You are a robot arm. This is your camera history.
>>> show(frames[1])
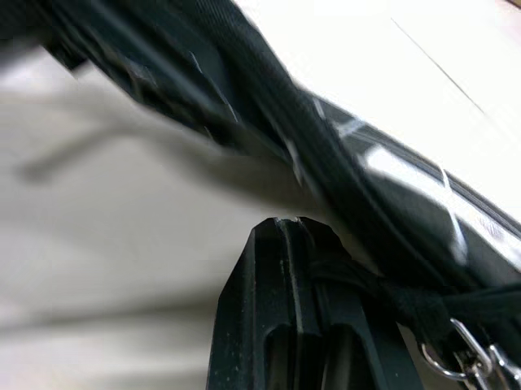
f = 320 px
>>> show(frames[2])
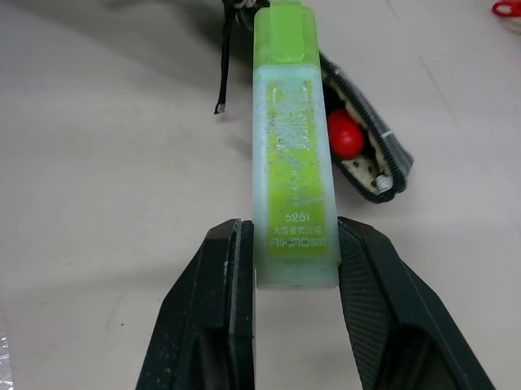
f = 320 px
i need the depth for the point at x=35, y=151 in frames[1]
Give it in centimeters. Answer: 13.4 cm.
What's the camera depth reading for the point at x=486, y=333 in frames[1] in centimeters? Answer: 6.1 cm.
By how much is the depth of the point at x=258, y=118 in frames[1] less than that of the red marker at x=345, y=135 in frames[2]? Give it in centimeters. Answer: 10.8 cm.
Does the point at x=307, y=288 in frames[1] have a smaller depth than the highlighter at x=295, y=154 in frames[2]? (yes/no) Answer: Yes.
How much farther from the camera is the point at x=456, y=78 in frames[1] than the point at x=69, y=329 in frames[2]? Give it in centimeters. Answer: 8.2 cm.
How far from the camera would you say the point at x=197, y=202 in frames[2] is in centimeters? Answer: 20.0 cm.
